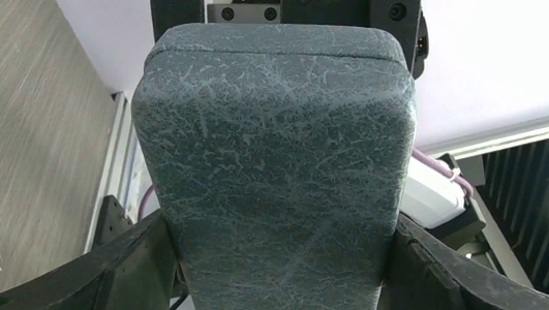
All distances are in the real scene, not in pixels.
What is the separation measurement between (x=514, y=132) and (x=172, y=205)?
0.893 meters

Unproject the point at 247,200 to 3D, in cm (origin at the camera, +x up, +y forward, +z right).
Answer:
(-1.2, 11.5, -0.7)

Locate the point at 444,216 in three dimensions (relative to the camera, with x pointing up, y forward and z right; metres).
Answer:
(-0.066, 0.471, 0.181)

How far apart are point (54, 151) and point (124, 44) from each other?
23.4 centimetres

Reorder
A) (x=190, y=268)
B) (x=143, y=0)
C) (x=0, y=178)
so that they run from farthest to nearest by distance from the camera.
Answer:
1. (x=143, y=0)
2. (x=0, y=178)
3. (x=190, y=268)

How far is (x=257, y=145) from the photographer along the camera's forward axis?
0.337 feet

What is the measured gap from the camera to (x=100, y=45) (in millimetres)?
650

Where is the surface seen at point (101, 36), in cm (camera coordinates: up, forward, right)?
(16.8, 64.2, -24.5)

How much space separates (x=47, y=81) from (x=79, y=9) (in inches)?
6.07

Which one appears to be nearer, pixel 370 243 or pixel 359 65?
pixel 359 65

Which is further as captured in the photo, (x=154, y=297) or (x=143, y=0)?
(x=143, y=0)

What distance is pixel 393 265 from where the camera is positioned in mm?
120

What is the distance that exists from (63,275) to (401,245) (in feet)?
0.257

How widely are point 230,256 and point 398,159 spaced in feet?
0.193

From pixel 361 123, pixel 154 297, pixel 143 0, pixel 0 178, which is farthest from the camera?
pixel 143 0

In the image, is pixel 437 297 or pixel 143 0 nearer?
pixel 437 297

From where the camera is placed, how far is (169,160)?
4.28 inches

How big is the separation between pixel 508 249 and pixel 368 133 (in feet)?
15.708

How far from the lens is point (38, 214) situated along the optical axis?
42.7 cm

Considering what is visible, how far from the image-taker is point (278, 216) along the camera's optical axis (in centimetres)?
11.7

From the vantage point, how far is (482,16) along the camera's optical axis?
69.3 cm

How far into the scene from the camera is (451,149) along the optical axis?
0.866 m

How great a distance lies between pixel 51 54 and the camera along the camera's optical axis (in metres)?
0.526
